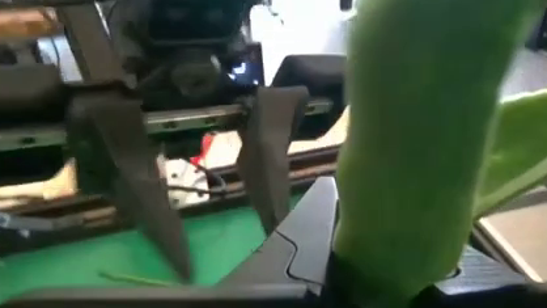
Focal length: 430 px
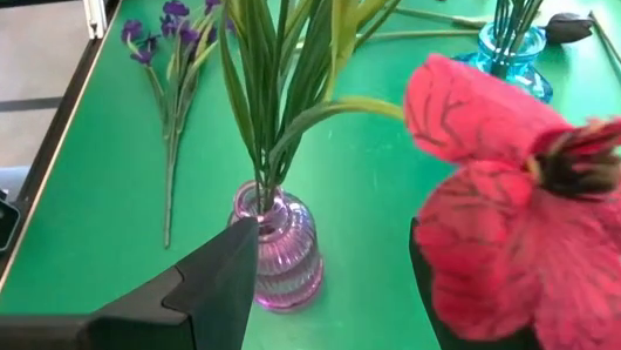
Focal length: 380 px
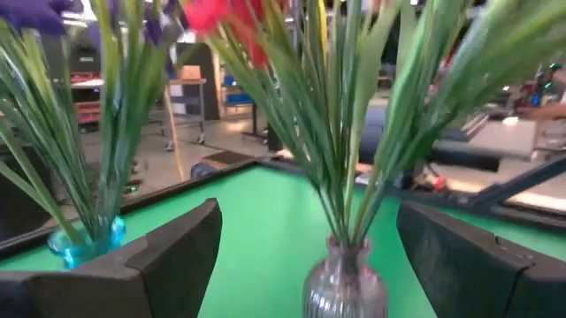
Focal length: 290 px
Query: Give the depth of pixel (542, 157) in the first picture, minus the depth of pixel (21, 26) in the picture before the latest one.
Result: -78.6 inches
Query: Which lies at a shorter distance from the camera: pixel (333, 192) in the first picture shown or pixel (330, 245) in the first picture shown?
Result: pixel (330, 245) in the first picture shown
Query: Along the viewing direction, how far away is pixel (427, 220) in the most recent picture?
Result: 3.4 inches
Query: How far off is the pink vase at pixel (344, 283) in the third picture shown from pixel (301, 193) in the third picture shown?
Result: 16.2 inches
